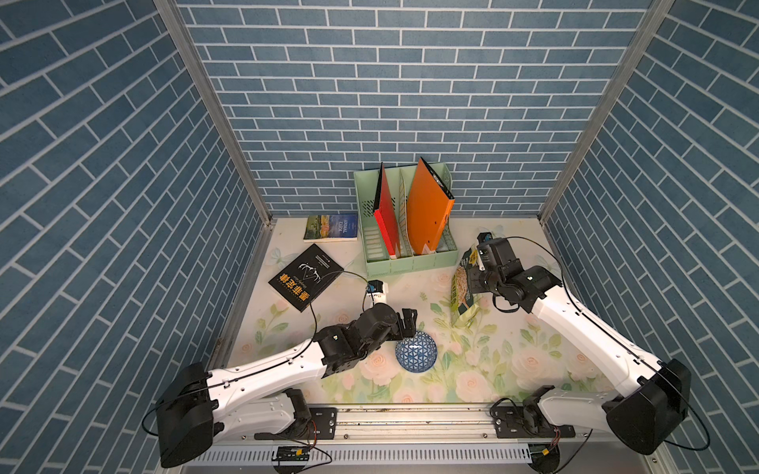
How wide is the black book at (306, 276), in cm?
20.6
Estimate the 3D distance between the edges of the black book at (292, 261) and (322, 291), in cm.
14.8
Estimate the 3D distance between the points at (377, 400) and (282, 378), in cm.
39.8
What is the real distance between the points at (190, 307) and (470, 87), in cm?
101.6
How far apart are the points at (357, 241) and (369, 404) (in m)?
0.569
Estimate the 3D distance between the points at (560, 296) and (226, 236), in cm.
98.4
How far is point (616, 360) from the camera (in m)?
0.431
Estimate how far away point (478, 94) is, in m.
0.883
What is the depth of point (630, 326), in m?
0.820
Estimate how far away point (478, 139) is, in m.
1.000
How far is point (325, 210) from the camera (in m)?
1.249
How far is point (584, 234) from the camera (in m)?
1.017
